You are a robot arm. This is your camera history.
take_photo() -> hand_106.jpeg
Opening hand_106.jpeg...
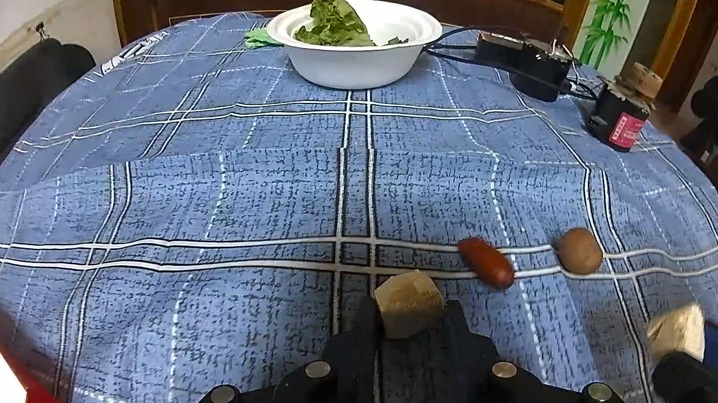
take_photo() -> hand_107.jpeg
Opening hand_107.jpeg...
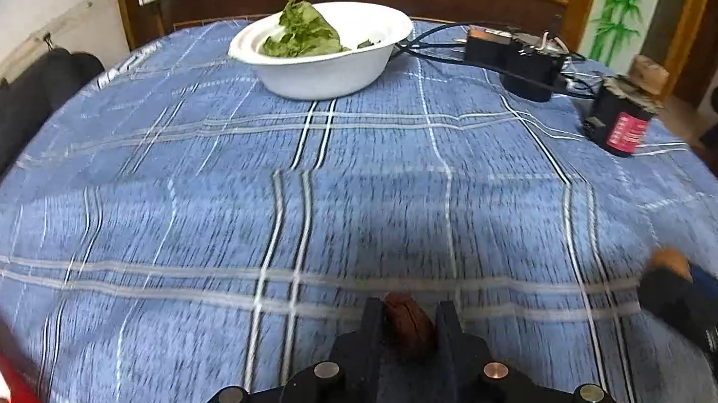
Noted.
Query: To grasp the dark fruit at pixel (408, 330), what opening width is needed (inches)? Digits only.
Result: 0.6
